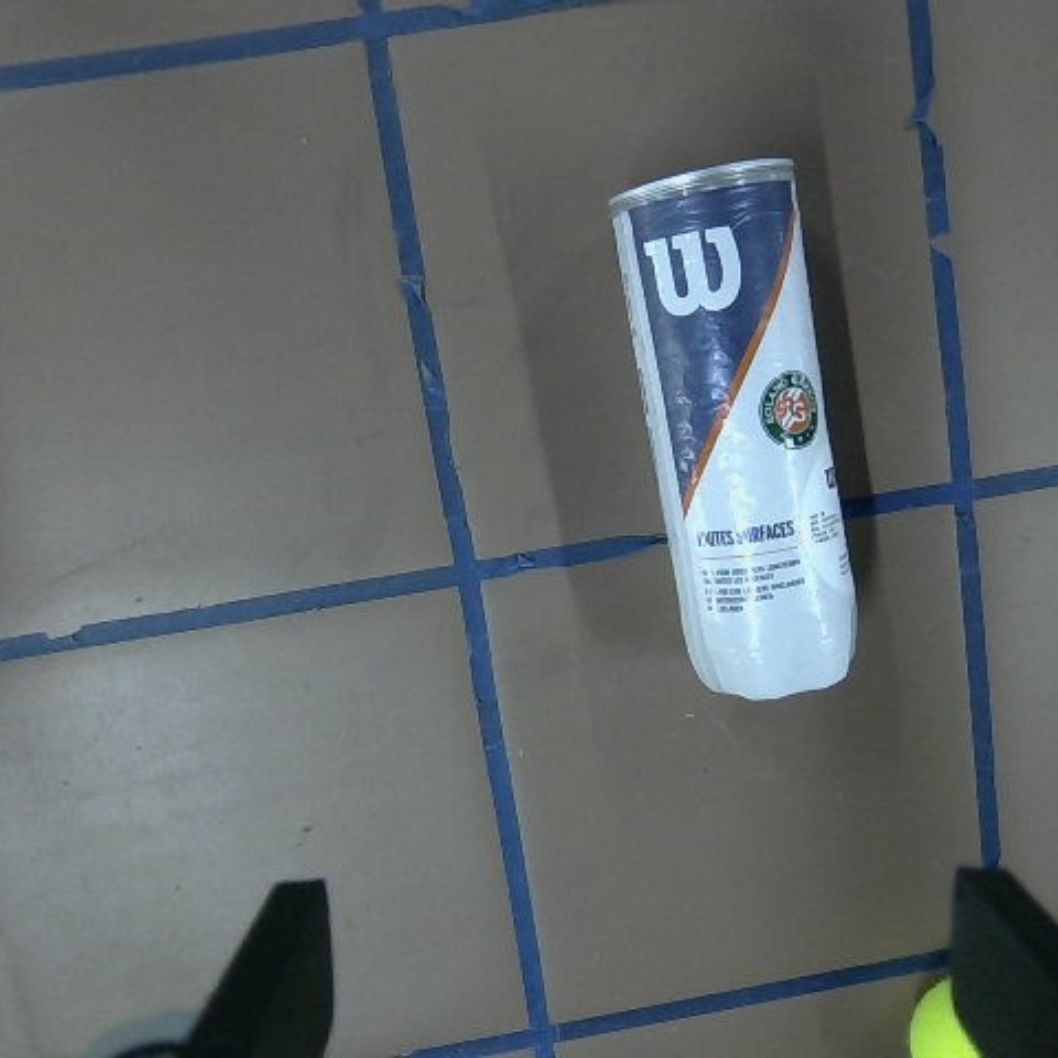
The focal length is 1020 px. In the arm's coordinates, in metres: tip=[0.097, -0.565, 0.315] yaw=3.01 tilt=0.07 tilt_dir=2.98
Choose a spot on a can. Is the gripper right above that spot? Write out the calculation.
Can: pixel (708, 236)
Where the gripper would land: (536, 590)
Gap right in the image ≈ 0.064 m
Gap up in the image ≈ 0.146 m
Image right, in the arm's axes = (cos(yaw), sin(yaw)) = (cos(3.01), sin(3.01)) = (-0.991, 0.131)
Image up, in the arm's axes = (-sin(yaw), cos(yaw)) = (-0.131, -0.991)
Move = gap right × image right + gap up × image up = 0.064 × (-0.991, 0.131) + 0.146 × (-0.131, -0.991) = (-0.083, -0.136) m
New position = tip + move = (0.097, -0.565) + (-0.083, -0.136) = (0.014, -0.701) m
Length of the move = √((-0.083)² + (-0.136)²) = 0.159 m
Lined up (within 0.02 m)? 0.159 ≥ 0.02, so no
